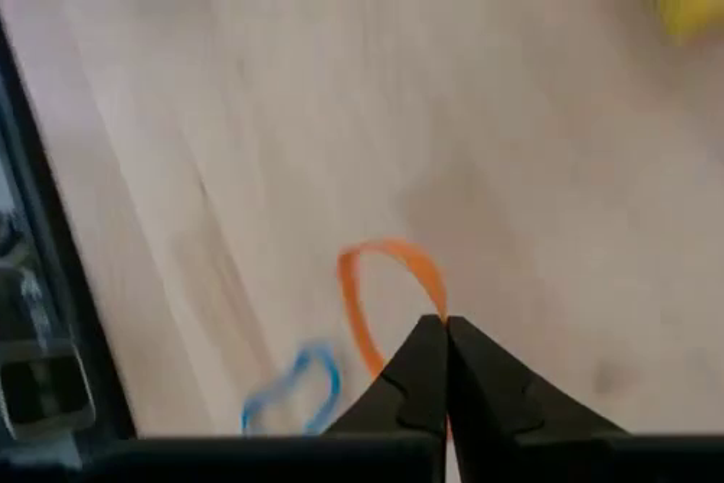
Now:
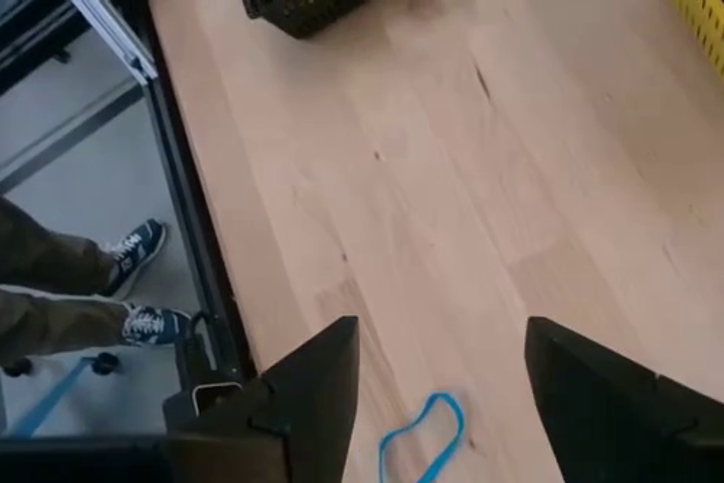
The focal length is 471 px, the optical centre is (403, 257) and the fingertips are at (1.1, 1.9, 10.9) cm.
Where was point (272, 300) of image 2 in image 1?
[118, 243]
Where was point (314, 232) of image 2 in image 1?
[166, 157]
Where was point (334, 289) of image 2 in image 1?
[192, 230]
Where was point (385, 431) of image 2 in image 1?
[248, 389]
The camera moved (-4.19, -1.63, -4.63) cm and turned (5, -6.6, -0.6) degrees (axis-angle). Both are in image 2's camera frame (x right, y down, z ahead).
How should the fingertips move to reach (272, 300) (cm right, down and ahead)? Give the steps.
Same point in image 1: (118, 243)
Lens distortion: small
Corrected for the turn = (118, 243) rotated by (-5, 6.6, 0.6) degrees = (187, 281)
Parallax in x = 187 − 272 = -85 px
Pixels from centre = 187 − 403 = -216 px
Depth = (focal length × move right − pixels from centre × move ahead) ÷ parallax = (471 × (-4.19) − (-216) × (-4.63)) ÷ (-85) = (-1973.49 − 1000.08) ÷ (-85) = -2973.57 ÷ (-85) = 35.0 cm
Right of the camera = (x − centre x) × depth ÷ focal length = (272 − 403) × 35.0 ÷ 471 = -9.7 cm
Down from the camera = (y − centre y) × depth ÷ focal length = (300 − 257) × 35.0 ÷ 471 = 3.2 cm
Offset = (right, down, depth) − fingertips = (-9.7, 3.2, 35.0) − (1.1, 1.9, 10.9) = (-10.8, 1.3, 24.1) cm
Between the fingers? no
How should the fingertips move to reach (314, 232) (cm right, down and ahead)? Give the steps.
Same point in image 1: (166, 157)
Lens distortion: small
Corrected for the turn = (166, 157) rotated by (-5, 6.6, 0.6) degrees = (234, 201)
Parallax in x = 234 − 314 = -80 px
Pixels from centre = 234 − 403 = -169 px
Depth = (focal length × move right − pixels from centre × move ahead) ÷ parallax = (471 × (-4.19) − (-169) × (-4.63)) ÷ (-80) = (-1973.49 − 782.47) ÷ (-80) = -2755.96 ÷ (-80) = 34.4 cm
Right of the camera = (x − centre x) × depth ÷ focal length = (314 − 403) × 34.4 ÷ 471 = -6.5 cm
Down from the camera = (y − centre y) × depth ÷ focal length = (232 − 257) × 34.4 ÷ 471 = -1.8 cm
Offset = (right, down, depth) − fingertips = (-6.5, -1.8, 34.4) − (1.1, 1.9, 10.9) = (-7.6, -3.7, 23.5) cm
Between the fingers? no
